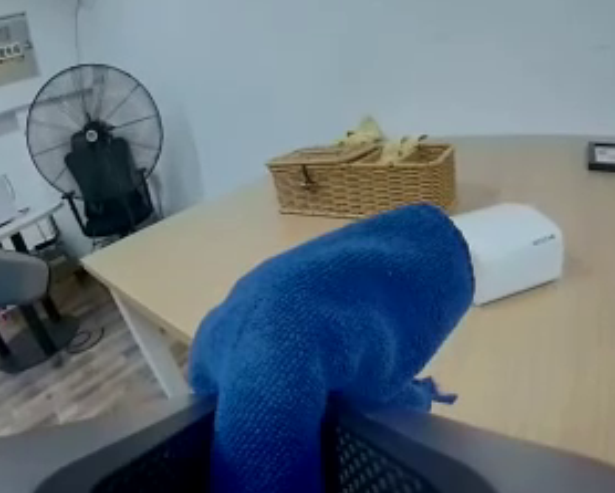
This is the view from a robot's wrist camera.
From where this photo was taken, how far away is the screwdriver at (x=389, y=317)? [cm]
not in view
